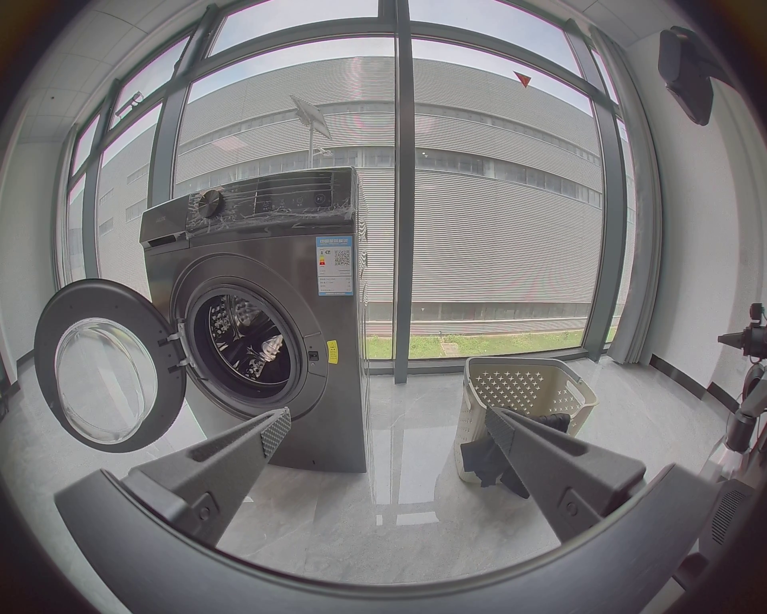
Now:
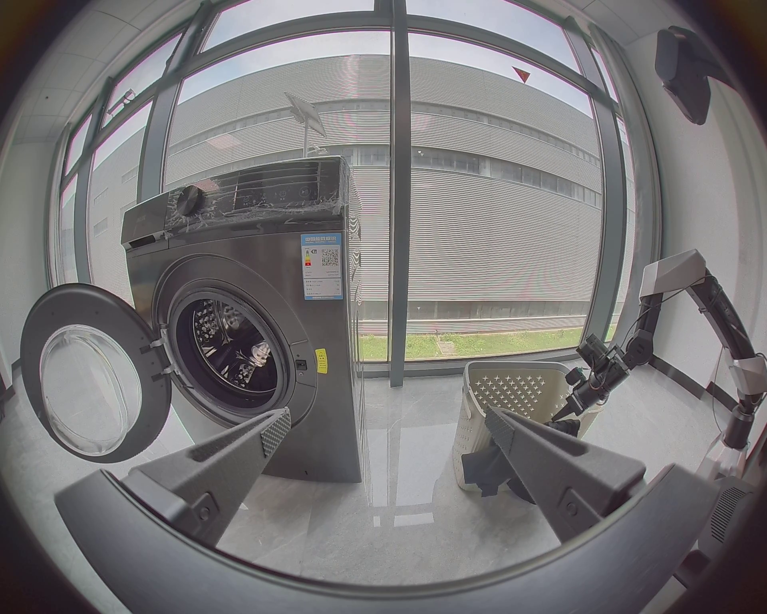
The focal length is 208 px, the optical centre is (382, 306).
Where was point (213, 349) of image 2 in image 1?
[225, 345]
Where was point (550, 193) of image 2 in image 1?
[550, 195]
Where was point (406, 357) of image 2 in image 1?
[410, 357]
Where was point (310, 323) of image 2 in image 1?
[322, 317]
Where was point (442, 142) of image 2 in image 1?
[444, 147]
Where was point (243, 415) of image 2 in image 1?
[255, 406]
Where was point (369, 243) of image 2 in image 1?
[375, 244]
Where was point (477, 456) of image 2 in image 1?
[476, 444]
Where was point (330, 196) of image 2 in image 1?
[343, 203]
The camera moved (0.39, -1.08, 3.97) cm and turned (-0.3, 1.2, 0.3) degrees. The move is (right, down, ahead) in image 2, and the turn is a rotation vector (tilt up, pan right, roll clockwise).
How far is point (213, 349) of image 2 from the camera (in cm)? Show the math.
Match in image 1: (225, 345)
Lens distortion: too large to triangulate
Estimated depth ≈ 48.4 cm
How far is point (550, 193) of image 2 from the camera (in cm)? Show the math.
Match in image 1: (550, 195)
Lens distortion: too large to triangulate
Estimated depth ≈ 90.3 cm
